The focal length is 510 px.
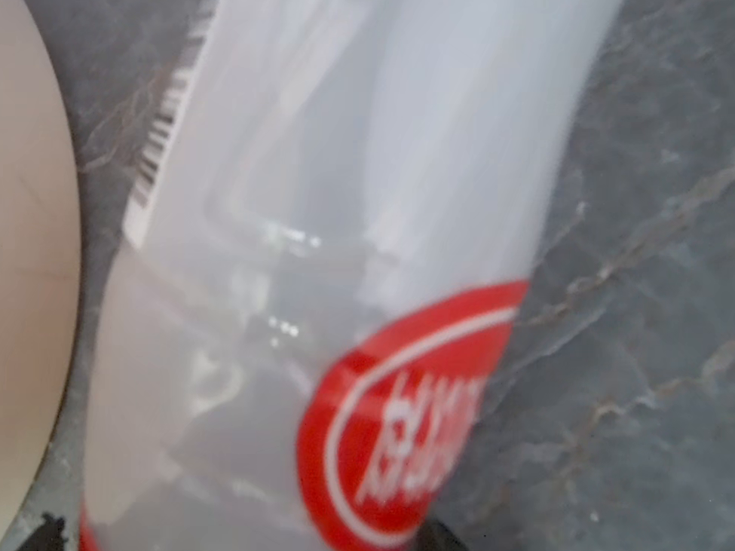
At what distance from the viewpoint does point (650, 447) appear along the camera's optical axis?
10.3cm

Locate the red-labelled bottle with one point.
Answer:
(290, 374)

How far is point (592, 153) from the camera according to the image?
0.104m

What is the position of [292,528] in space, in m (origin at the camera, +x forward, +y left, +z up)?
(0.056, 0.009, -0.026)

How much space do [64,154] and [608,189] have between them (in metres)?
0.111

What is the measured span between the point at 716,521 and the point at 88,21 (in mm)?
157

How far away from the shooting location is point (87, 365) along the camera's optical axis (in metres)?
0.110

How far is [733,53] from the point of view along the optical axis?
103 millimetres

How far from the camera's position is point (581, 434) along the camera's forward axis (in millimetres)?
104

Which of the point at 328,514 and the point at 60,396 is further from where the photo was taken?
the point at 60,396

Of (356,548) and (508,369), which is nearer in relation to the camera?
(356,548)

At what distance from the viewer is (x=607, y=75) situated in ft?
0.342

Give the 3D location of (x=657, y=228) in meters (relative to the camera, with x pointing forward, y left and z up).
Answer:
(0.104, -0.048, 0.008)

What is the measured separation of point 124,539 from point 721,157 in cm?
11.0

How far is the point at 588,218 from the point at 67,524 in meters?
0.128

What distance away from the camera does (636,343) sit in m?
0.104

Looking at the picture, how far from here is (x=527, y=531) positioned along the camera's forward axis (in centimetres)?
10.5
